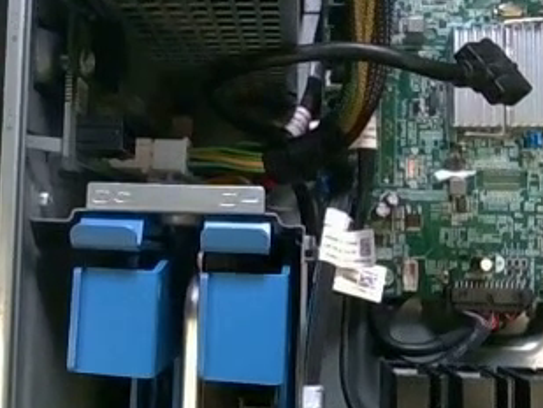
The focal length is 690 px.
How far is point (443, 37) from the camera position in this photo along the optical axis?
309mm

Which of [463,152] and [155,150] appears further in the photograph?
[463,152]

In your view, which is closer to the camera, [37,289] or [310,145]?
[37,289]

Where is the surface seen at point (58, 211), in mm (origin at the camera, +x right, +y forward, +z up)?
(-60, 190, -2)

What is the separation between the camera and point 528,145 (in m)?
0.300

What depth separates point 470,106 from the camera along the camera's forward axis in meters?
0.297

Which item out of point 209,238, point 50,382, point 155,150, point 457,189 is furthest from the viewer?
point 457,189

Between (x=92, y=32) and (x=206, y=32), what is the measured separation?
35 mm

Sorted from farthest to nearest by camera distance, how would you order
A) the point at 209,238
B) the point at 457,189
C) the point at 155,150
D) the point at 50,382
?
the point at 457,189
the point at 155,150
the point at 50,382
the point at 209,238

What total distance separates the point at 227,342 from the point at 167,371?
2.8 centimetres

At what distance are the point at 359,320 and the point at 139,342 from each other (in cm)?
16.1

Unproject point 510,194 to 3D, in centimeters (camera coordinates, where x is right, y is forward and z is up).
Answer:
(10.1, 30.3, 0.4)

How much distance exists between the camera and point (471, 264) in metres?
0.300

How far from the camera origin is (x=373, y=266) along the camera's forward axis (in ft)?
0.808

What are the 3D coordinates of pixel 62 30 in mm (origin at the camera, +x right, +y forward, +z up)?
(-57, 186, 48)

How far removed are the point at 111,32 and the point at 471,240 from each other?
179 mm

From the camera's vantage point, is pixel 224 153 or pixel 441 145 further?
pixel 441 145

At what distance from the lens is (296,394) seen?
0.172 meters

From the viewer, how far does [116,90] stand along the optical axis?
8.15 inches

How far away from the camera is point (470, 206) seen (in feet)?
0.995

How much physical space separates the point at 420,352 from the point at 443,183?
0.237 ft

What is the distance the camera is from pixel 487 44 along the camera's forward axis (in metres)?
0.245

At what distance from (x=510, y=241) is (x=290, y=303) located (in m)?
0.163
